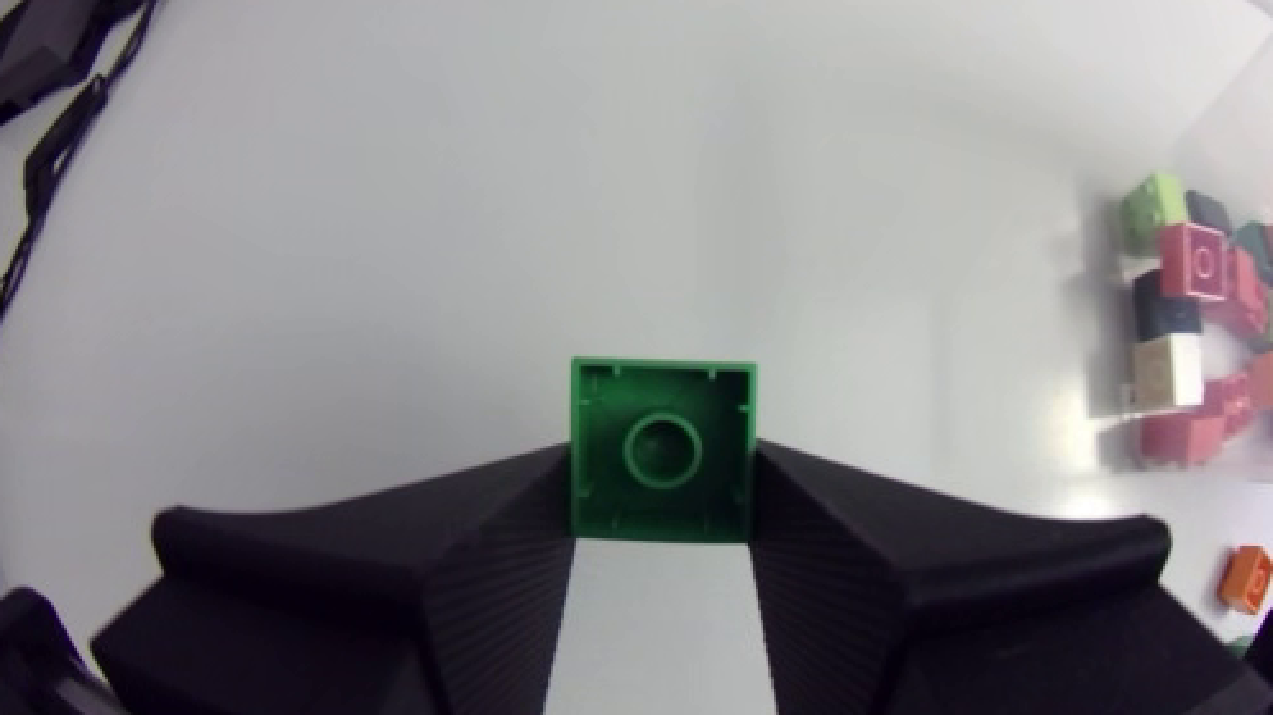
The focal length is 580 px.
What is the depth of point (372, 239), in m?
0.219
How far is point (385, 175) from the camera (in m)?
0.227
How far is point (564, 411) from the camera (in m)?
0.203
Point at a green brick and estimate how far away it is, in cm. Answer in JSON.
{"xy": [664, 436], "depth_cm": 9.9}
